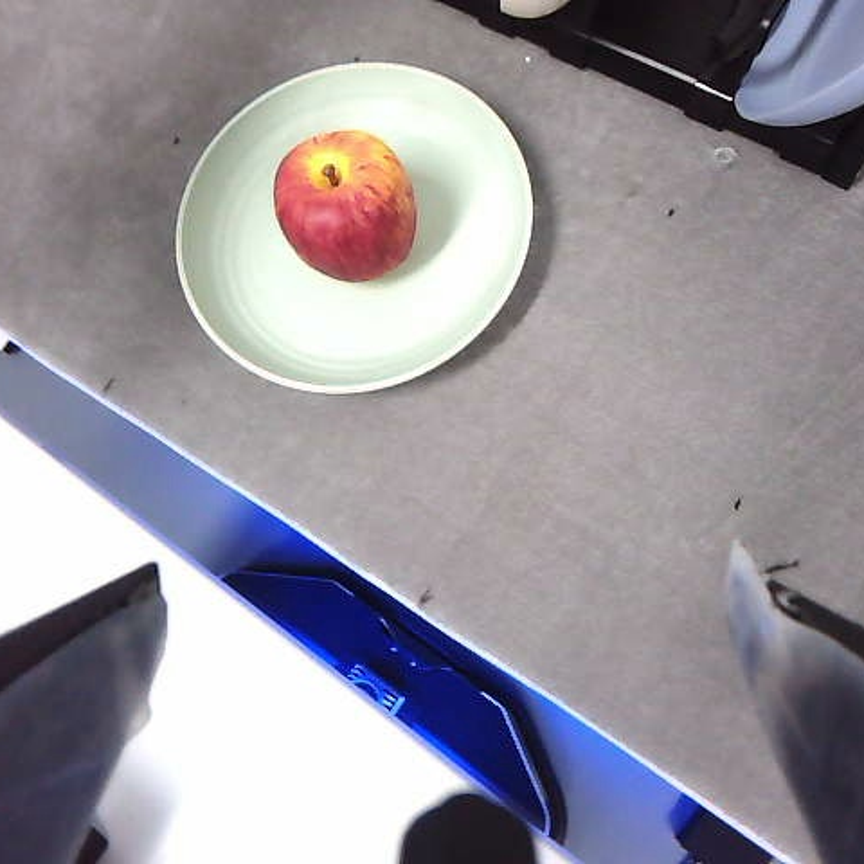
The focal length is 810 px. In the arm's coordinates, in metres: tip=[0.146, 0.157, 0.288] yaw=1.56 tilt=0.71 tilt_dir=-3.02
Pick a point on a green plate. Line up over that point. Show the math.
Green plate: pixel (310, 332)
Where the gripper would land: (509, 665)
Gap right in the picture ~ -0.108 m
Gap up in the picture ~ 0.175 m
Picture right, in the arm's axes = (cos(yaw), sin(yaw)) = (cos(1.56), sin(1.56)) = (0.011, 1.000)
Picture up, in the arm's axes = (-sin(yaw), cos(yaw)) = (-1.000, 0.011)
Move = gap right * picture right + gap up * picture up = -0.108 * (0.011, 1.000) + 0.175 * (-1.000, 0.011) = (-0.176, -0.106) m
New position = tip + move = (0.146, 0.157) + (-0.176, -0.106) = (-0.030, 0.051) m
Length of the move = sqrt((-0.176)**2 + (-0.106)**2) = 0.205 m
Lined up to begin with (within 0.02 m)? 0.205 >= 0.02, so no
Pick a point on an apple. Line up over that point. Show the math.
Apple: pixel (342, 189)
Where the gripper would land: (509, 665)
Gap right in the picture ~ -0.076 m
Gap up in the picture ~ 0.219 m
Picture right, in the arm's axes = (cos(yaw), sin(yaw)) = (cos(1.56), sin(1.56)) = (0.011, 1.000)
Picture up, in the arm's axes = (-sin(yaw), cos(yaw)) = (-1.000, 0.011)
Move = gap right * picture right + gap up * picture up = -0.076 * (0.011, 1.000) + 0.219 * (-1.000, 0.011) = (-0.220, -0.074) m
New position = tip + move = (0.146, 0.157) + (-0.220, -0.074) = (-0.074, 0.083) m
Length of the move = sqrt((-0.220)**2 + (-0.074)**2) = 0.232 m
Lined up to begin with (within 0.02 m)? 0.232 >= 0.02, so no
